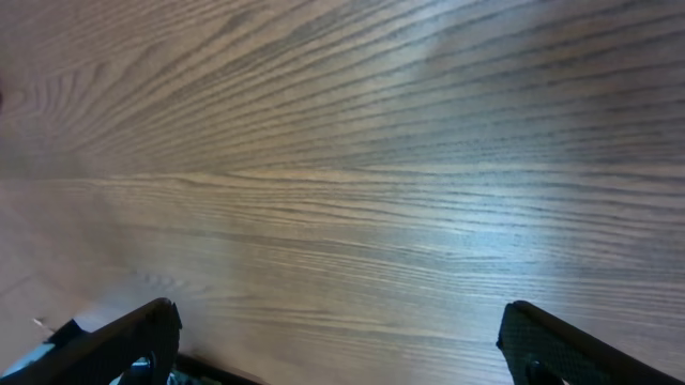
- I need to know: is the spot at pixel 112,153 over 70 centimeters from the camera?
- No.
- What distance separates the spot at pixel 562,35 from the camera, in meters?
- I'd say 0.166 meters.
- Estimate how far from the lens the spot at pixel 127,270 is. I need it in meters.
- The camera is 0.550 meters from the spot at pixel 127,270.
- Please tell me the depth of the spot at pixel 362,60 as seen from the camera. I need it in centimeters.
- 21.6 centimeters or so.
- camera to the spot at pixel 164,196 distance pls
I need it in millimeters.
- 394 millimeters.
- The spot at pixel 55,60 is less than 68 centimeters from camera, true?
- Yes.
